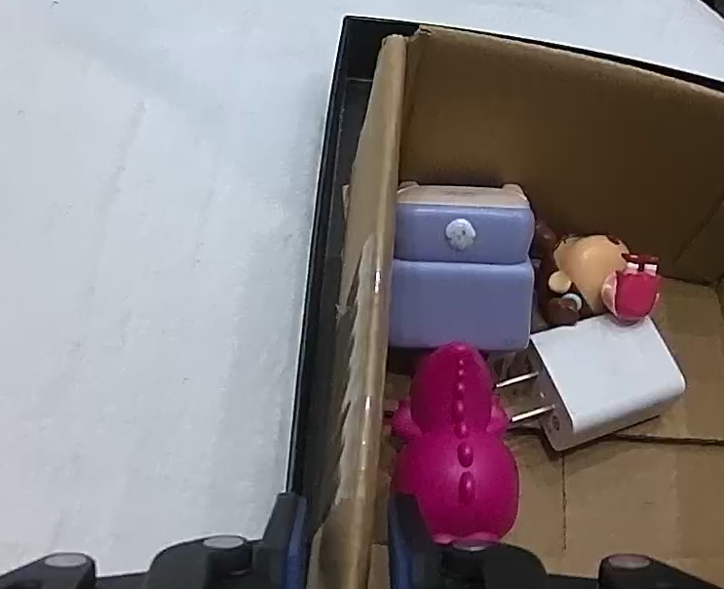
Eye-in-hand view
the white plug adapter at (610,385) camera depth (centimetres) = 21
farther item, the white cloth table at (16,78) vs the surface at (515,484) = white cloth table at (16,78)
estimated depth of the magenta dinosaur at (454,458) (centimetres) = 18
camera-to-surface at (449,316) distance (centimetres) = 20
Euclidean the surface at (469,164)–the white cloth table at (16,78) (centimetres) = 20
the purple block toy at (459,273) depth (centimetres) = 20
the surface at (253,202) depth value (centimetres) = 26
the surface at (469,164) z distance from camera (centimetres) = 22
